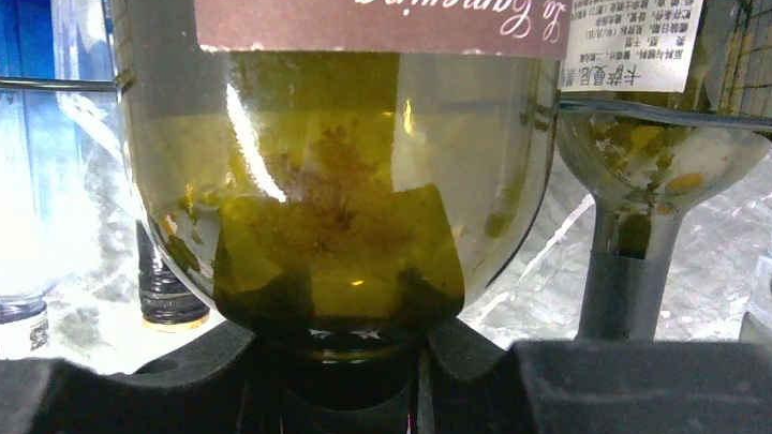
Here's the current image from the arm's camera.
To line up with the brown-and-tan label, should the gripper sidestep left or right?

right

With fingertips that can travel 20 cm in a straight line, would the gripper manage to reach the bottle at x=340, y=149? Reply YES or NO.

YES

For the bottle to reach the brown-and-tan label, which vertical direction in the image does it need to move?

up

